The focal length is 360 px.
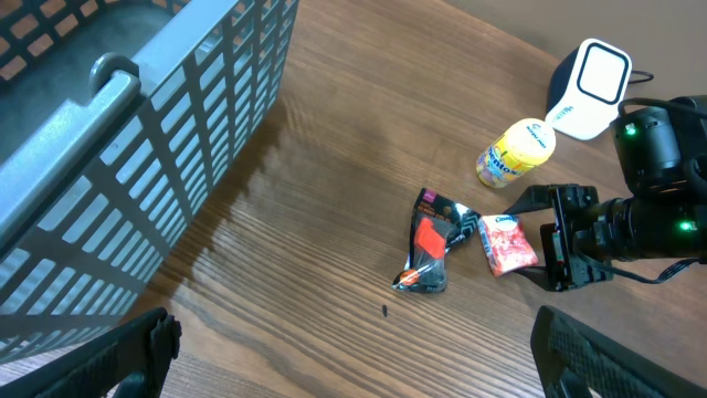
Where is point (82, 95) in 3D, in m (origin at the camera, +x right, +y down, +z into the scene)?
(-0.295, -0.113, 0.384)

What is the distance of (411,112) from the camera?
0.521 metres

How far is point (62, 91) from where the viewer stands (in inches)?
14.99

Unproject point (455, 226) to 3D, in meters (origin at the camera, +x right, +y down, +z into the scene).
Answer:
(0.123, 0.032, 0.432)

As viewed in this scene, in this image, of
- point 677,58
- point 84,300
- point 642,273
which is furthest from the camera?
point 677,58

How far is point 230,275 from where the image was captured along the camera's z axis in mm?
381

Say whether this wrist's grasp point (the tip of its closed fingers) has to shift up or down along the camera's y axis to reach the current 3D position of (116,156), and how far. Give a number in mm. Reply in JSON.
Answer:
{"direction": "up", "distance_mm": 54}

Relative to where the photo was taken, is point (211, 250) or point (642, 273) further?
point (642, 273)

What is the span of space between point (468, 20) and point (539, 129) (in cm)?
31.8

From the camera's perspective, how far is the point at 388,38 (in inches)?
22.47

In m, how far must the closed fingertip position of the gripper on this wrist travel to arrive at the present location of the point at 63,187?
0.106

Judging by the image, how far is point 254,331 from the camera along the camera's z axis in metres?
0.366

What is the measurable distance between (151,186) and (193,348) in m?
0.202

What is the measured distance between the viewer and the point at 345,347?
37.9 cm

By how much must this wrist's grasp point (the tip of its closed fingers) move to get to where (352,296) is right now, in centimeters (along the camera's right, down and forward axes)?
(0.0, 7.5, 30.6)

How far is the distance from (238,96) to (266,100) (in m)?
0.101

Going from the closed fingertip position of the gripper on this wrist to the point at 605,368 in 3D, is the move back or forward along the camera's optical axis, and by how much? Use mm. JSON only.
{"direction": "back", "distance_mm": 27}

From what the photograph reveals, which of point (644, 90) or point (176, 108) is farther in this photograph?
point (644, 90)

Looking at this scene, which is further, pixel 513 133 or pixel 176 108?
pixel 513 133

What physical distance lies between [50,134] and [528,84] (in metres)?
0.647

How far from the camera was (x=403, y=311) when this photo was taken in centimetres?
40.7

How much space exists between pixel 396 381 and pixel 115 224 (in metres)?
0.307

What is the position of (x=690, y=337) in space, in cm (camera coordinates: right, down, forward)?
(45.0, 18.4, 47.5)

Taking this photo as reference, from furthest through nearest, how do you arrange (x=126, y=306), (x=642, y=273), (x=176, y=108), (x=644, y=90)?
(x=644, y=90)
(x=642, y=273)
(x=126, y=306)
(x=176, y=108)

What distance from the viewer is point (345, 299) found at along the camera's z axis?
39.8 cm

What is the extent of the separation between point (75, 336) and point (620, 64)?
0.728 metres

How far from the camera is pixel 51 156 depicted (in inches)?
4.48
